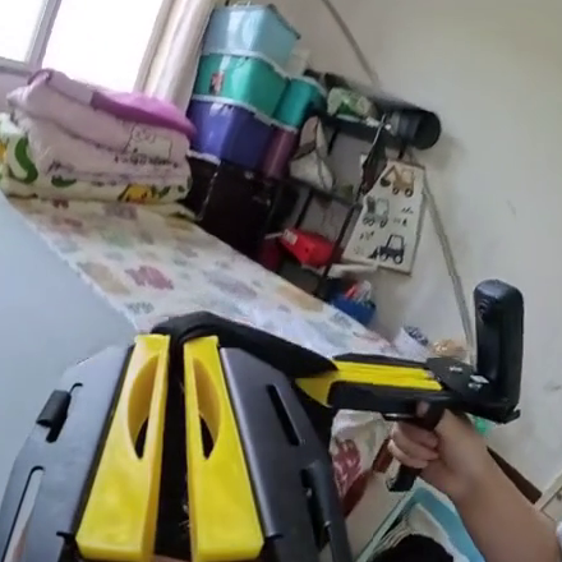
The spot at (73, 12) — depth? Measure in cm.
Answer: 176.4cm
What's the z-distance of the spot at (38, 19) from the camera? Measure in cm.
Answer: 159.9cm
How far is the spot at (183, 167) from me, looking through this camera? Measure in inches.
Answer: 73.6in
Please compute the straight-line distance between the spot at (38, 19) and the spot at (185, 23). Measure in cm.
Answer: 98.9cm
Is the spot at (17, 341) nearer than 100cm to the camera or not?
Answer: yes
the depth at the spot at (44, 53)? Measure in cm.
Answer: 172.9cm
